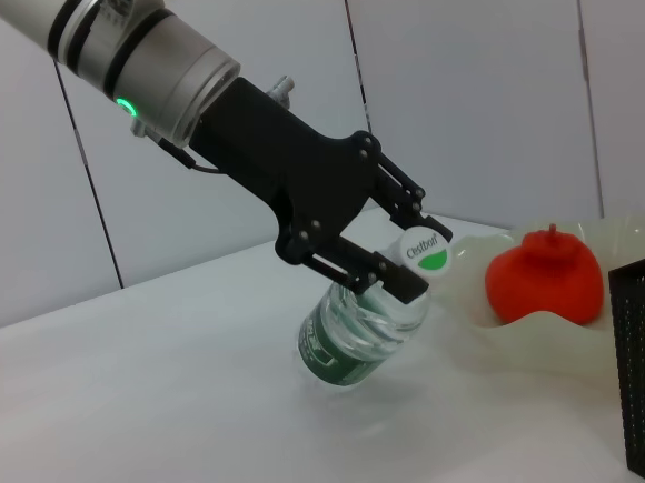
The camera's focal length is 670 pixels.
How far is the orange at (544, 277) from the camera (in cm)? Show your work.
True size ≈ 6.3 cm
Edges: (544, 310), (545, 229)
Size in the image = sqrt((545 - 544)^2 + (310 - 229)^2) = 81 px
Distance = focal length * true size / size in the image = 670 * 6.3 / 81 = 52.1 cm
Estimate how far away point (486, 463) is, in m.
0.388
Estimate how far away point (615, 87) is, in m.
0.606
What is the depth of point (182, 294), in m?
0.815
